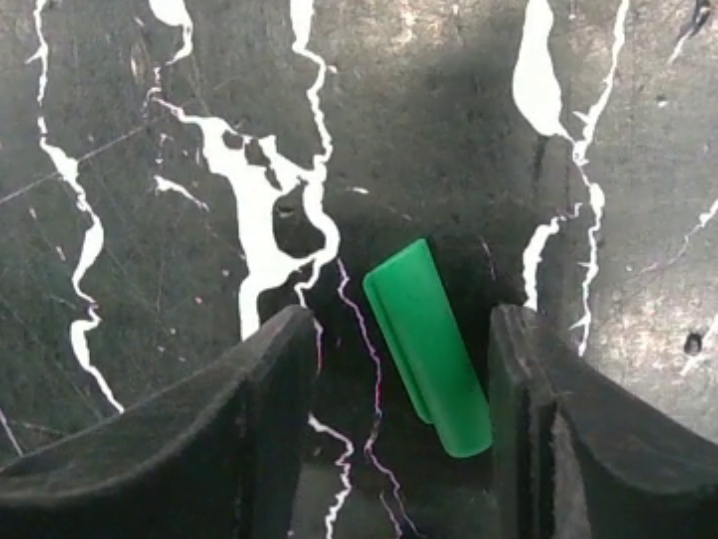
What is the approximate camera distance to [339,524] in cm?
16.7

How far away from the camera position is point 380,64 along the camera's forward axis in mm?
143

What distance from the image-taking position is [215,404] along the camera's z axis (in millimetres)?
94

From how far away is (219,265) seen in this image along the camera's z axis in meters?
0.157

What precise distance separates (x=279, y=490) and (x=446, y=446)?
2.06 inches

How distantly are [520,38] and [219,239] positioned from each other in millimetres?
69

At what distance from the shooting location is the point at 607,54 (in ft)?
0.445

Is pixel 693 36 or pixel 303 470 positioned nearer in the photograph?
pixel 693 36

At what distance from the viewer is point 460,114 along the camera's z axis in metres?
0.142

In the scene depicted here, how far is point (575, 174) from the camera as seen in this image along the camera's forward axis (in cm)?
14.2

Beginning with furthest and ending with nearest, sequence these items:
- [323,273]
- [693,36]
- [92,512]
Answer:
1. [323,273]
2. [693,36]
3. [92,512]

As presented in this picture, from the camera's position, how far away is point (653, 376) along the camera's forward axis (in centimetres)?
14.9

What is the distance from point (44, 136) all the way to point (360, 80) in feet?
0.205

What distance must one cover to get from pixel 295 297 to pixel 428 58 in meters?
0.053

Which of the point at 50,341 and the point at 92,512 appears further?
the point at 50,341

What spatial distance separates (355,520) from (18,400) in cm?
7.4

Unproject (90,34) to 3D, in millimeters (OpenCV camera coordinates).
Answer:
(-50, -44, 150)

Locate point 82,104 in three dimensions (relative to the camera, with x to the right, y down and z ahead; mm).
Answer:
(-52, -32, 153)

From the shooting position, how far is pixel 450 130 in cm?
14.3

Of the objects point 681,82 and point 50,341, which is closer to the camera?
point 681,82

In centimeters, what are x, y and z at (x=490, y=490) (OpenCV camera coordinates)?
(2.7, 4.5, 16.0)

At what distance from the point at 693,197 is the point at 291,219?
7.6 centimetres

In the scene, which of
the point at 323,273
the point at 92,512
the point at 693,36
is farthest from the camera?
the point at 323,273
